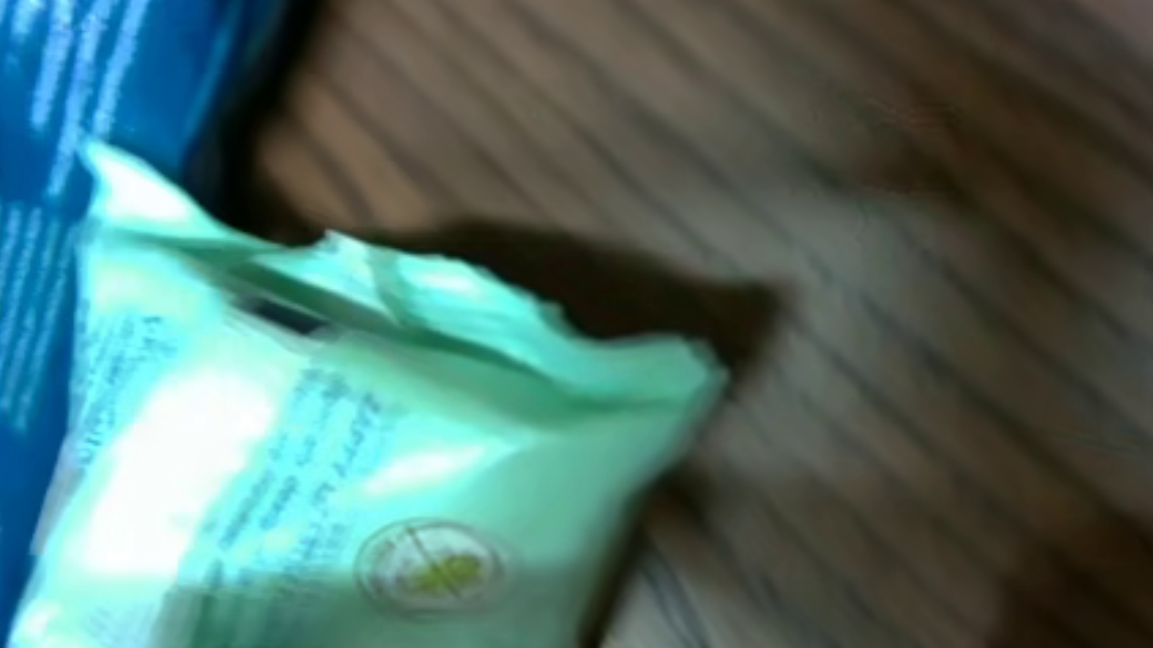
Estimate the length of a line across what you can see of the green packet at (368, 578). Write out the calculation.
True size ~ 6.1 cm
Edges: (57, 478), (577, 646)
Size in the image = sqrt((577 - 57)**2 + (646 - 478)**2) = 546 px
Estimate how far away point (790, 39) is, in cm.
9.8
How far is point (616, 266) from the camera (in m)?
0.110
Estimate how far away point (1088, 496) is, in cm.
9.6
